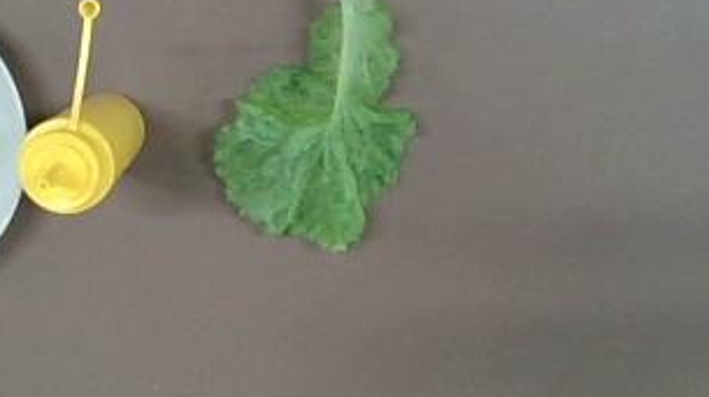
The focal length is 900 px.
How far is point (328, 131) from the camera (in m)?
0.553
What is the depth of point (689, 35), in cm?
56.9
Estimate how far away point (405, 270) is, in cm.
59.2
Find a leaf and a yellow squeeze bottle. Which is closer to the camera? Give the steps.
Leaf: at (310, 149), depth ~ 55.5 cm
Yellow squeeze bottle: at (77, 152), depth ~ 42.2 cm
Depths: 42.2 < 55.5
Answer: yellow squeeze bottle
